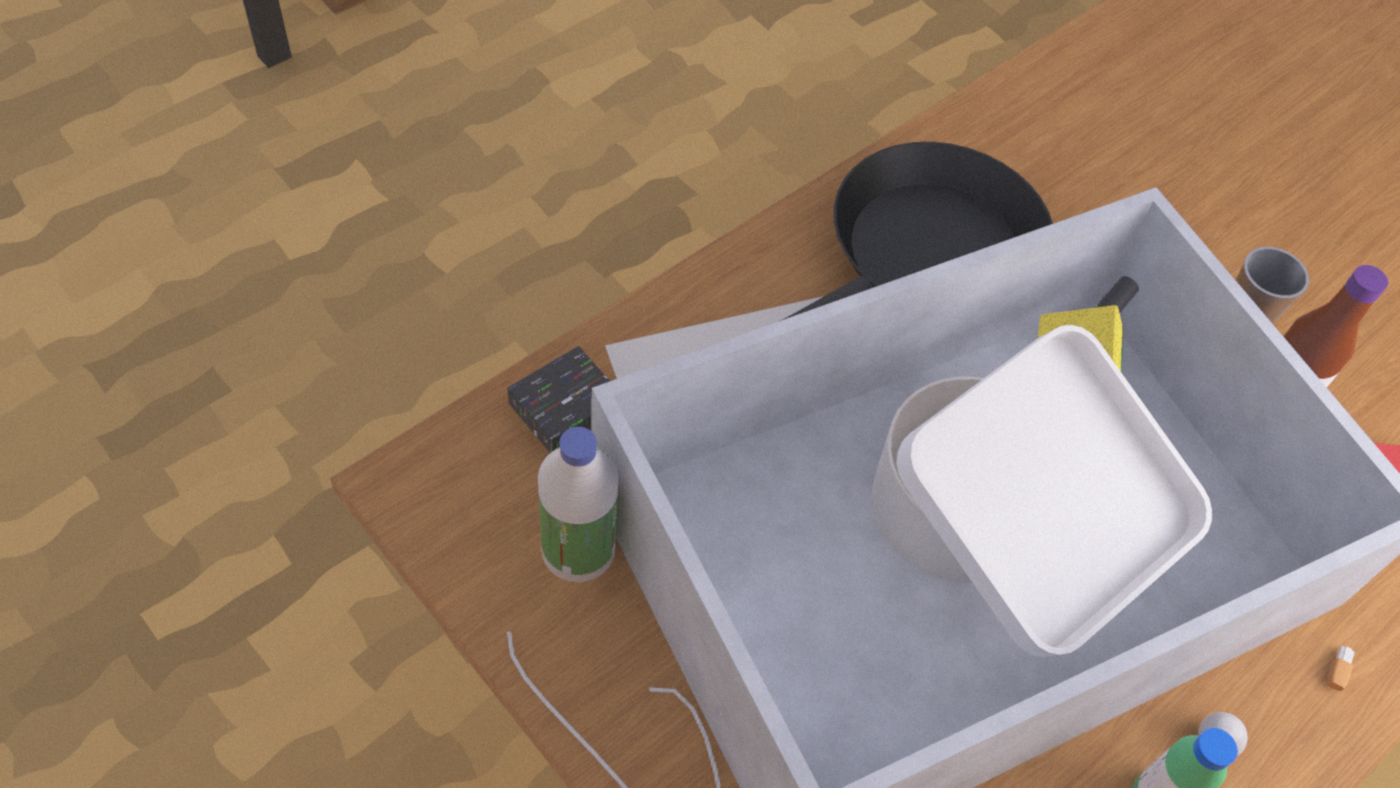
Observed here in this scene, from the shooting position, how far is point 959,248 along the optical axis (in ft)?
4.841

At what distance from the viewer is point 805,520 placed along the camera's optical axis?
1.278 meters

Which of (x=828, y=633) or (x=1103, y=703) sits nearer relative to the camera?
(x=1103, y=703)

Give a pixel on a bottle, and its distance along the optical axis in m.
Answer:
(1192, 762), 1.063 m

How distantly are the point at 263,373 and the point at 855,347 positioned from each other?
44.38 inches

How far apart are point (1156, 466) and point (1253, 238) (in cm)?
47.0

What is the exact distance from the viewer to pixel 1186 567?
128.0 centimetres

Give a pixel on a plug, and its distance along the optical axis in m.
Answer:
(1341, 669), 1.224 m

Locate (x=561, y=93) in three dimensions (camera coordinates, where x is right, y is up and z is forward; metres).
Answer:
(-0.249, 0.541, 2.425)

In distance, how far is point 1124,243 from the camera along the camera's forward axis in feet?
4.451

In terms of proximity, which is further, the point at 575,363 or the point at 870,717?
the point at 575,363

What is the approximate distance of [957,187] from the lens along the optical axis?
1522 mm

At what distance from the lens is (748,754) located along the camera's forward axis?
1.071 metres

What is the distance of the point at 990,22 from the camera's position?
2.616 m

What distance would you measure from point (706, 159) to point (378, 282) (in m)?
0.610

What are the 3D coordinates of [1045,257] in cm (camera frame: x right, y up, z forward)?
(33.4, 13.2, 130.2)

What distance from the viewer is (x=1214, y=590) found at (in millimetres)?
1269

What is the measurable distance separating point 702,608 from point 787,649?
18.3 cm

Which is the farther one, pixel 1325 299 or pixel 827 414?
pixel 1325 299
